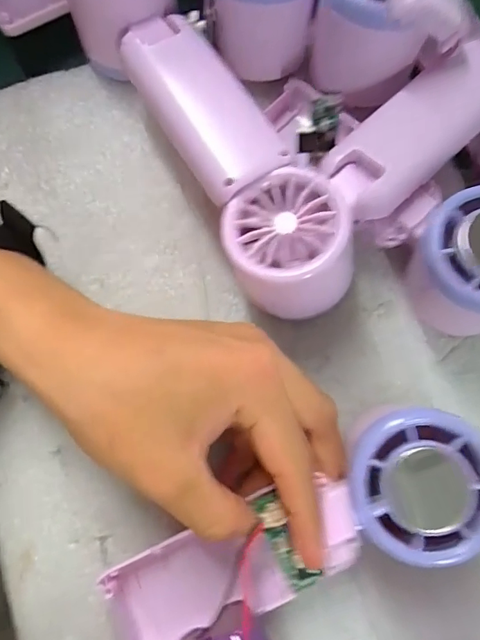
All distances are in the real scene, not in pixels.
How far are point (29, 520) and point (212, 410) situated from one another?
0.115m

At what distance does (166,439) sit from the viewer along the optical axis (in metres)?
0.180

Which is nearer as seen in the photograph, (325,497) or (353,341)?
(325,497)

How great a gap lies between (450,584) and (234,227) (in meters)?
0.186

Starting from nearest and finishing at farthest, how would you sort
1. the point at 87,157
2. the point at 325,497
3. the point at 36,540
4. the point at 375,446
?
the point at 375,446
the point at 325,497
the point at 36,540
the point at 87,157

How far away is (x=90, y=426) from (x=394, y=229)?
0.159 meters

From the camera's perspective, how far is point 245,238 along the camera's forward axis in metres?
0.208

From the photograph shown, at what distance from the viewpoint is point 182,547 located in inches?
8.76

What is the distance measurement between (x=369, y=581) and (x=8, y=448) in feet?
0.582

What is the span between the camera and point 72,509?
23.3 centimetres

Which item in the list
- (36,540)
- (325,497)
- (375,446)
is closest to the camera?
(375,446)

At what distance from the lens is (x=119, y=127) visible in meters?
0.275

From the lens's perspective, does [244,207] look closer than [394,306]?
Yes

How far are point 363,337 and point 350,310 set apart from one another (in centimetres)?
1.5

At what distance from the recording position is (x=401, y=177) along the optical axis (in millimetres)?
220

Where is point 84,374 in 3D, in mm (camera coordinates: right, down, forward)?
(-57, 20, 185)

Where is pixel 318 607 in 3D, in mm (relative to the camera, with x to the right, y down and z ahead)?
(35, 129, 226)

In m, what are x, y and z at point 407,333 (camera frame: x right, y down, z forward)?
(0.086, 0.007, 0.250)

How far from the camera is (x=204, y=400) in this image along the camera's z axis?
0.586 ft

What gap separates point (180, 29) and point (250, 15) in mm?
36

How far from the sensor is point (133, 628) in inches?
8.64

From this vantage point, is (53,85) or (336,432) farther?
(53,85)

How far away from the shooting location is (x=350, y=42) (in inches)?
9.18
